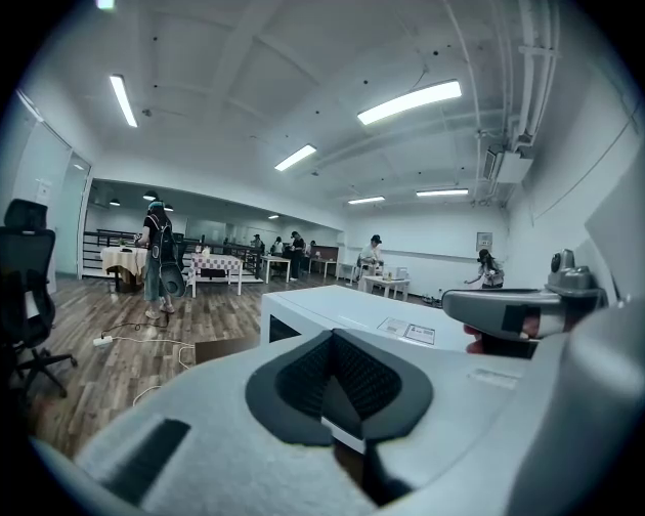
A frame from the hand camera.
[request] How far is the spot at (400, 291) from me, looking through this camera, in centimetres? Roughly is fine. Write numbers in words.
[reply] Four hundred eighty centimetres
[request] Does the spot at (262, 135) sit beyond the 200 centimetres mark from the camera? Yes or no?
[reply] Yes
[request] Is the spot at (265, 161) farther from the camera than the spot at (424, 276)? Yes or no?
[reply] No
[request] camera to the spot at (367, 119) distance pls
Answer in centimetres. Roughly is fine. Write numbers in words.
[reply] One hundred forty-nine centimetres
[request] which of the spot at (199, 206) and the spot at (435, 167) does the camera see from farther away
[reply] The spot at (199, 206)
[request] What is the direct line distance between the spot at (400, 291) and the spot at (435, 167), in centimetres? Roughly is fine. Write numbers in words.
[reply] Three hundred eighty-four centimetres
